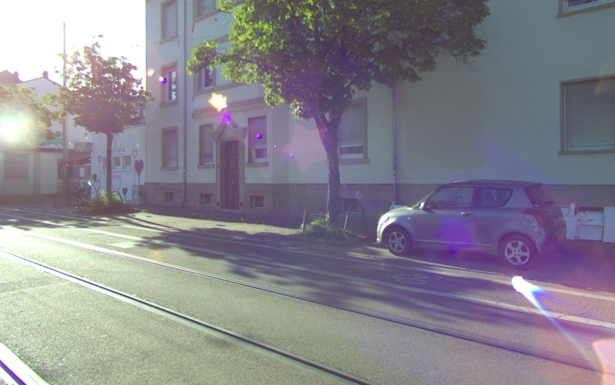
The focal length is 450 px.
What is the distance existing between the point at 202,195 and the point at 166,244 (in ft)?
28.4

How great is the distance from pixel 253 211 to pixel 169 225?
313 cm

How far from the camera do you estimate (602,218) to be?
31.9 feet

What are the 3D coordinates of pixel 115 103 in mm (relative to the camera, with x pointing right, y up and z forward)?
(-8652, 3896, 20498)

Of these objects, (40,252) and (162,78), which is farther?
(162,78)

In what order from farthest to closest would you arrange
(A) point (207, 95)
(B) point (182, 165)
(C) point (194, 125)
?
(B) point (182, 165)
(C) point (194, 125)
(A) point (207, 95)

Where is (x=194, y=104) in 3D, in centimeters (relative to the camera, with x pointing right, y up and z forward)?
(-501, 382, 2005)

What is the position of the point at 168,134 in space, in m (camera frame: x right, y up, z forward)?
(-6.90, 2.81, 22.55)

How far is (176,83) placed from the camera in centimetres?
2504

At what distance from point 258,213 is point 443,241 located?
32.4 feet

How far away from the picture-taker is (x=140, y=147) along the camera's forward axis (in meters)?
24.5

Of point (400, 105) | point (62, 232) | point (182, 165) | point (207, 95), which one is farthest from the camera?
point (182, 165)

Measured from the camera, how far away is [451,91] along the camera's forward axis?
39.9 ft

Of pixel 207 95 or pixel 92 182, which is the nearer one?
pixel 207 95

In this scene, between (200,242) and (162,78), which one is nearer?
(200,242)

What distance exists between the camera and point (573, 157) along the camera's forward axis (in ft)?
33.3

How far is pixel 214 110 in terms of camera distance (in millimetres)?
18618

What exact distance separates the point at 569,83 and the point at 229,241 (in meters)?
9.34

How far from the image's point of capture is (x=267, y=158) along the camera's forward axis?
16.9 meters

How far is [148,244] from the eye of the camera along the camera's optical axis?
1120cm

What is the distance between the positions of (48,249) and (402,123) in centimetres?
971

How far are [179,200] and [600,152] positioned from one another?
17.4 metres

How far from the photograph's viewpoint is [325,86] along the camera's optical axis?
406 inches
